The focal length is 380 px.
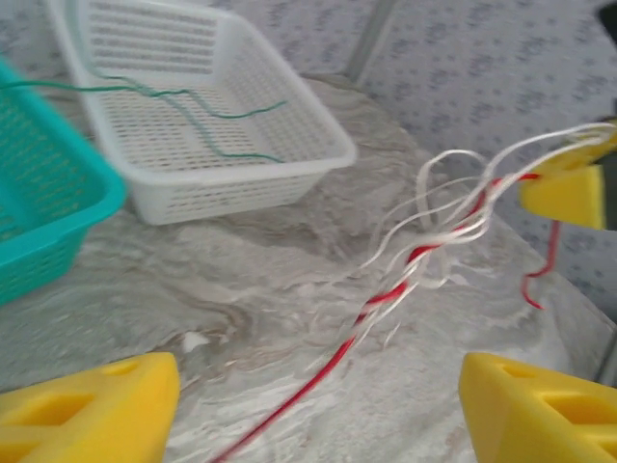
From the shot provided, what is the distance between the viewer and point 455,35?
720 millimetres

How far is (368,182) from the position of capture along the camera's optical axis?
0.60m

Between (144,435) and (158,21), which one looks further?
(158,21)

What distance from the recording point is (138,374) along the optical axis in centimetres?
7.8

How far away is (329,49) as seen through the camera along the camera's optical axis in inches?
31.80

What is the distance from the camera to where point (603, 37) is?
57.1cm

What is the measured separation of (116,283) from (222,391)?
13.5 cm

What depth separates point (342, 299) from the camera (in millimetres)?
423

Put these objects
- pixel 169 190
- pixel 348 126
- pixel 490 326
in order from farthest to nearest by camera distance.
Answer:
pixel 348 126, pixel 490 326, pixel 169 190

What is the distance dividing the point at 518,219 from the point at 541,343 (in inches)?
11.85

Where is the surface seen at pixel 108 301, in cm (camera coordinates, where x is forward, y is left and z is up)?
(32.4, 17.7, -6.0)

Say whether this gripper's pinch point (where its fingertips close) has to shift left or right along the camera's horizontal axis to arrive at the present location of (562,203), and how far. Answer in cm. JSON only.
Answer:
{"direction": "right", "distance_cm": 13.2}

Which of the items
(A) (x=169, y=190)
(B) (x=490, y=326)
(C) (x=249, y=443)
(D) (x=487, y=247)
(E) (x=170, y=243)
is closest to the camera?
(C) (x=249, y=443)

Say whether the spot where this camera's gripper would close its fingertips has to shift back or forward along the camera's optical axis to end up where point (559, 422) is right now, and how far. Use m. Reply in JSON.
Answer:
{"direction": "back", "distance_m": 0.032}

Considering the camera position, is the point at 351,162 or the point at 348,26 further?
the point at 348,26

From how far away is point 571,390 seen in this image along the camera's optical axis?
7.1cm

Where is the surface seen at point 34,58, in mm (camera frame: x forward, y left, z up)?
(480, 358, 223)

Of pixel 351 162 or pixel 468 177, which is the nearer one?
pixel 351 162

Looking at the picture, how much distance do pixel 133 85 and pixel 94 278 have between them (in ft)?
1.04

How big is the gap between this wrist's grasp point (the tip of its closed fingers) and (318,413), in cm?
26.6

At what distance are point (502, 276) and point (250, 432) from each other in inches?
17.25

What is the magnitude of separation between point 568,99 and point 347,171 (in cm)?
39.1

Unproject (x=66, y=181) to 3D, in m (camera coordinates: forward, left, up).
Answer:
(0.301, 0.199, 0.040)

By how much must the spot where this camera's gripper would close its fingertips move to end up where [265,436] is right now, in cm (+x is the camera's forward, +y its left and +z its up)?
(20.8, 3.9, -12.9)

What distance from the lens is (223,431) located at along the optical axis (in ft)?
0.96

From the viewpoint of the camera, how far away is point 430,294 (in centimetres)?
48.0
